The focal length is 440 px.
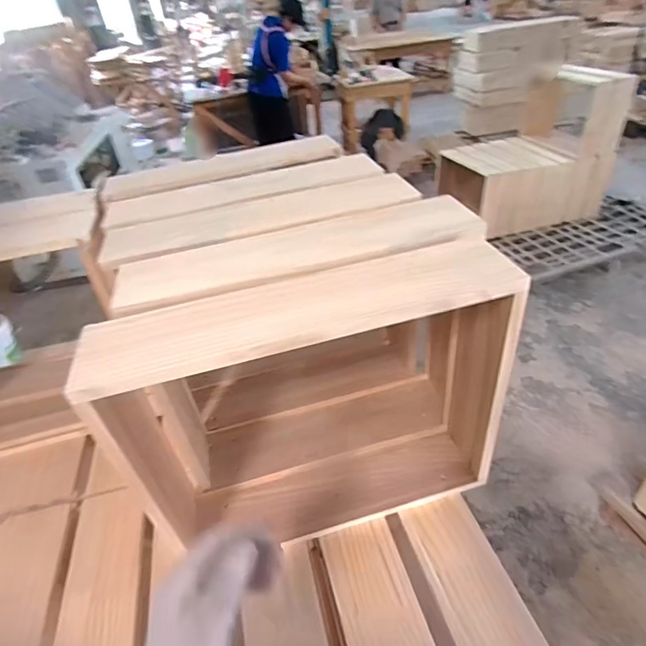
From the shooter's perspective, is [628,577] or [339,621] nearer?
[339,621]

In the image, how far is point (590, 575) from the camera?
1.293 m

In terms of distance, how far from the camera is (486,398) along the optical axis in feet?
1.785

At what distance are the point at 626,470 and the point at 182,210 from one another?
168.6cm

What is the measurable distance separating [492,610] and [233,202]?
0.639 meters

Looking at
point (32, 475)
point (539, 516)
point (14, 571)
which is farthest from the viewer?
point (539, 516)

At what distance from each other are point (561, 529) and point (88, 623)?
4.549 ft

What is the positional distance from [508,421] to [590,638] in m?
0.695

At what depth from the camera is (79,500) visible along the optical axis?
0.694m

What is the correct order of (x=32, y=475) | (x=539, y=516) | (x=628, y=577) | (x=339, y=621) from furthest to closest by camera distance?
(x=539, y=516) → (x=628, y=577) → (x=32, y=475) → (x=339, y=621)

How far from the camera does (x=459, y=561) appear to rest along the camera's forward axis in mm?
567

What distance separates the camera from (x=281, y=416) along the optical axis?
2.537 ft

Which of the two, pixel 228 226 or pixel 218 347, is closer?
pixel 218 347

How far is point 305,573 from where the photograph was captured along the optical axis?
57.7 cm

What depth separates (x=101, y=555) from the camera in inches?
24.51

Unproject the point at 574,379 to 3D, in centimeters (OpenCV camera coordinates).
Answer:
(103.5, 23.2, 180.4)

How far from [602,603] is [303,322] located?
4.597 ft

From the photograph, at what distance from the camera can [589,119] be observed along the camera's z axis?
2.323 m

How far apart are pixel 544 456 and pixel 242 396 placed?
4.196 feet

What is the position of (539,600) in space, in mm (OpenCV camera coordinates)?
(630, 806, 1274)

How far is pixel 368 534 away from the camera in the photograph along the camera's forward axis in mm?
606

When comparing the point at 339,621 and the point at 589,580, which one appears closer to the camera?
the point at 339,621

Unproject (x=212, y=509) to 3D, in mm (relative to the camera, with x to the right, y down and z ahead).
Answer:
(-163, 275, 645)
